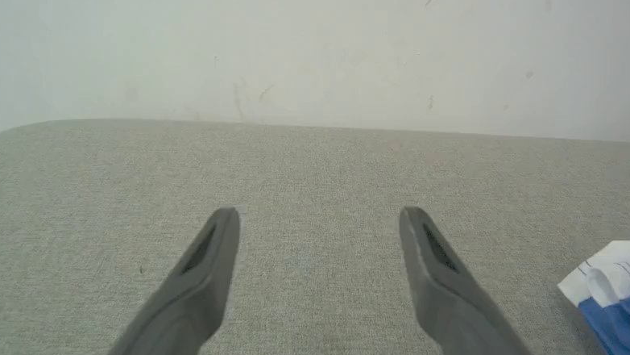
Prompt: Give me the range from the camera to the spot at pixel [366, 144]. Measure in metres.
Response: 0.400

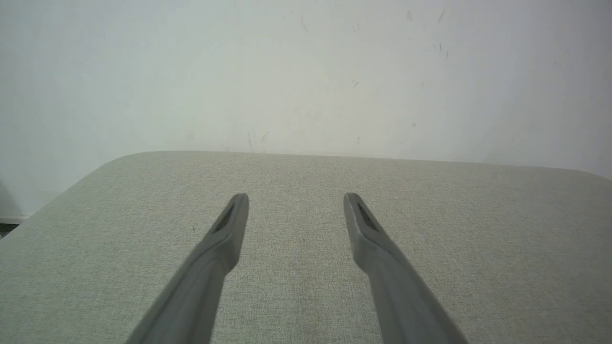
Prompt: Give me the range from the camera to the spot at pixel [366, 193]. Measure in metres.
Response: 0.336

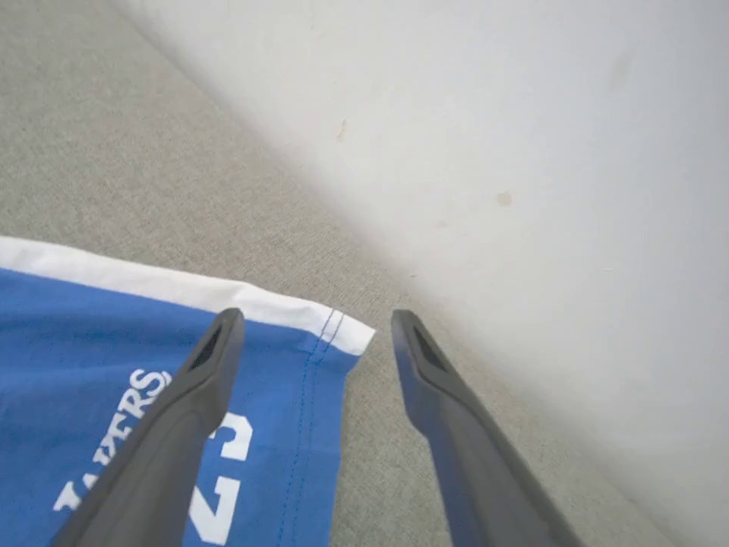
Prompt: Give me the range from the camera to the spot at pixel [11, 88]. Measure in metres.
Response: 0.198

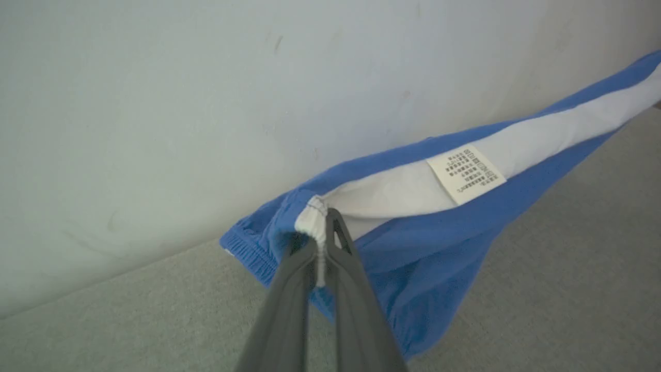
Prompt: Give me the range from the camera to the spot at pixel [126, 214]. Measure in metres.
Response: 0.277

